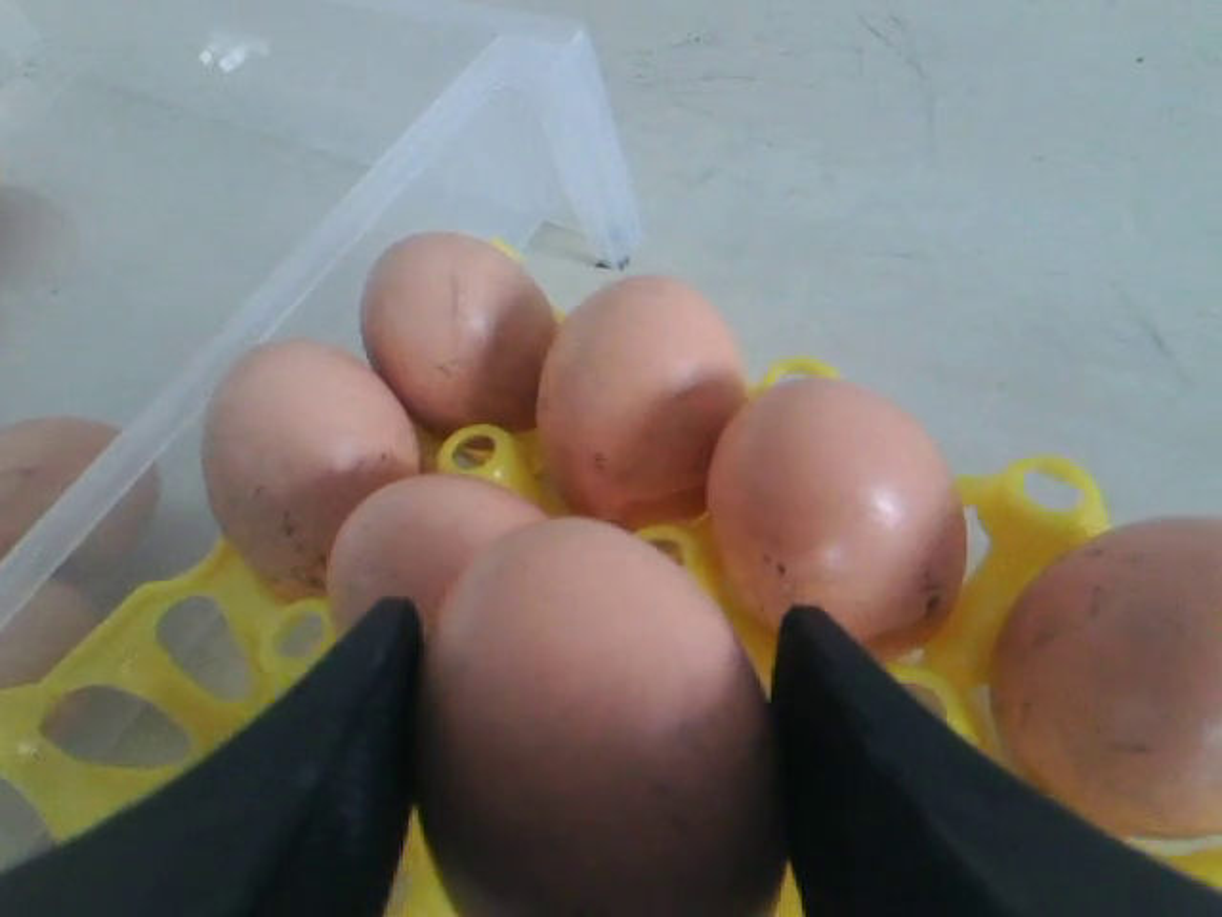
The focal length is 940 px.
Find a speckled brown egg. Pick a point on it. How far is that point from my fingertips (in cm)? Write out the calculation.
Where the fingertips would meet: at (603, 669), depth ≈ 12.0 cm
Speckled brown egg: at (455, 319), depth ≈ 19.7 cm
Forward = object depth − fingertip depth = 19.7 − 12.0 = 7.7 cm
Right of the fingertips ≈ -3.1 cm
Down from the fingertips ≈ -5.3 cm
Straight-line distance = √(forward² + right² + down²) = √(7.7² + (-3.1)² + (-5.3)²) = 9.8 cm
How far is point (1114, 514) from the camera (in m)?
0.204
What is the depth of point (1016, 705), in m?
0.139
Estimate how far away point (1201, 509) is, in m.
0.200
